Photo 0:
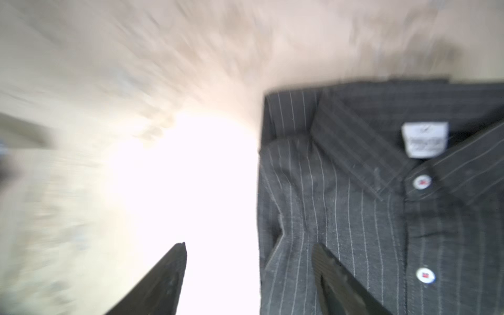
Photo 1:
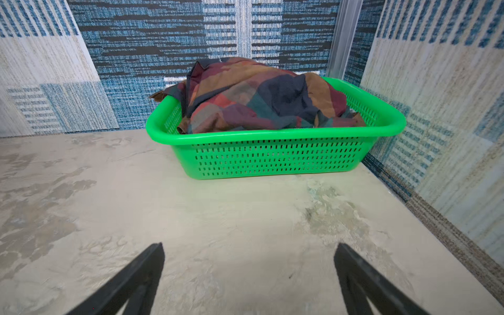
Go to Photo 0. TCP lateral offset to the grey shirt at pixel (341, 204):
0.10 m to the right
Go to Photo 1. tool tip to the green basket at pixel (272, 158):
0.18 m
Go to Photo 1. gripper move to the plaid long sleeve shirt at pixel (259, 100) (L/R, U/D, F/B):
0.02 m to the right, 0.04 m up, 0.19 m forward
